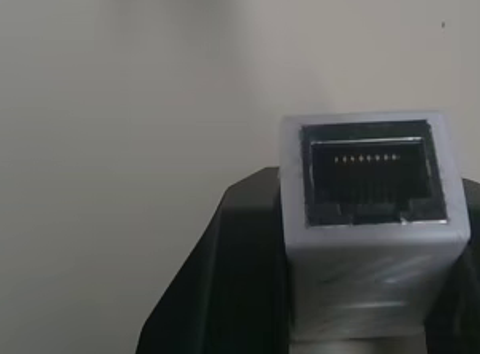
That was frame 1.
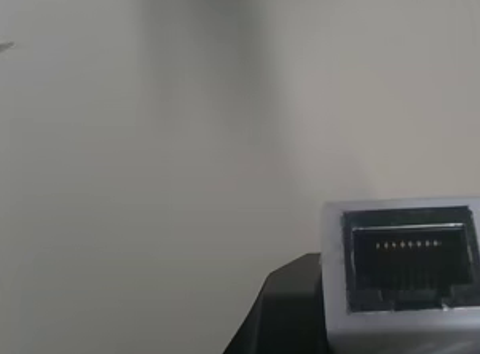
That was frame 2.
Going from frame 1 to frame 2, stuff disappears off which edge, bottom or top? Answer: bottom
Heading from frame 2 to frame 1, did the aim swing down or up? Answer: down
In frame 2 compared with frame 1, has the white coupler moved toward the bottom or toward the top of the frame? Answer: toward the bottom
